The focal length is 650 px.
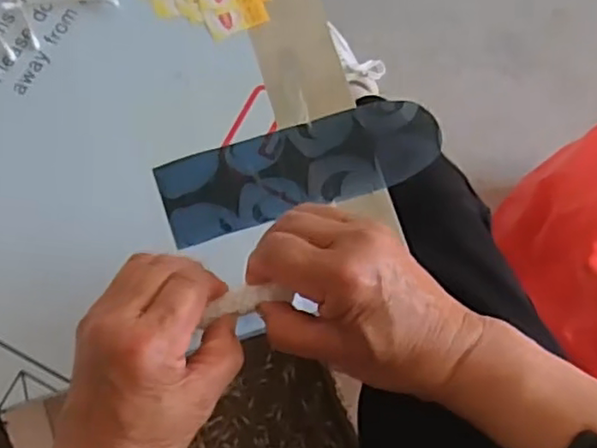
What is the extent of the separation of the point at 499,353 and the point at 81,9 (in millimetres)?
361

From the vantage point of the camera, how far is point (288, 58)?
1.496 feet

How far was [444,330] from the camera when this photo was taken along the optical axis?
30.6 centimetres

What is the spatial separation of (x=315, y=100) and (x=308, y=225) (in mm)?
157

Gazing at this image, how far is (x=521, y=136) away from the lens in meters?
0.931

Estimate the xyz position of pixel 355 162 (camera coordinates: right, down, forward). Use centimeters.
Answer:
(3.8, -4.2, 43.8)

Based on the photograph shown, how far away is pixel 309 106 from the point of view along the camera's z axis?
0.448 m

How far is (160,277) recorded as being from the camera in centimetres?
31.5

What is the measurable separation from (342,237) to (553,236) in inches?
18.85

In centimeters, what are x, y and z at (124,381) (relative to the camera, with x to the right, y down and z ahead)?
(-7.6, 6.9, 28.2)

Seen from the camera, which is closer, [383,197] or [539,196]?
[383,197]

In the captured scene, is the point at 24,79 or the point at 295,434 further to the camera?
the point at 295,434

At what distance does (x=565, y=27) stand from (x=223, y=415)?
0.779 m

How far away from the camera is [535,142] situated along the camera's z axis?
3.054 feet

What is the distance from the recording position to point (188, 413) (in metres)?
0.304

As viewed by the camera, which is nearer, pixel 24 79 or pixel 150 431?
pixel 150 431

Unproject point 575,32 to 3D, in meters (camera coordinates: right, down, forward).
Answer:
(0.432, -0.300, 1.016)

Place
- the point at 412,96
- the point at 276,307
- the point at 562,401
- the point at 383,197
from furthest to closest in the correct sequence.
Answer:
1. the point at 412,96
2. the point at 383,197
3. the point at 276,307
4. the point at 562,401

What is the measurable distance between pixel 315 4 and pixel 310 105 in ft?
0.254

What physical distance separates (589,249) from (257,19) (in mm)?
426

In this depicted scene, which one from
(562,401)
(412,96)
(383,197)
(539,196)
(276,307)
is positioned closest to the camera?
(562,401)

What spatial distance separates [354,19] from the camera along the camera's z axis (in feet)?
3.322

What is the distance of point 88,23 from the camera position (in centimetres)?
45.4
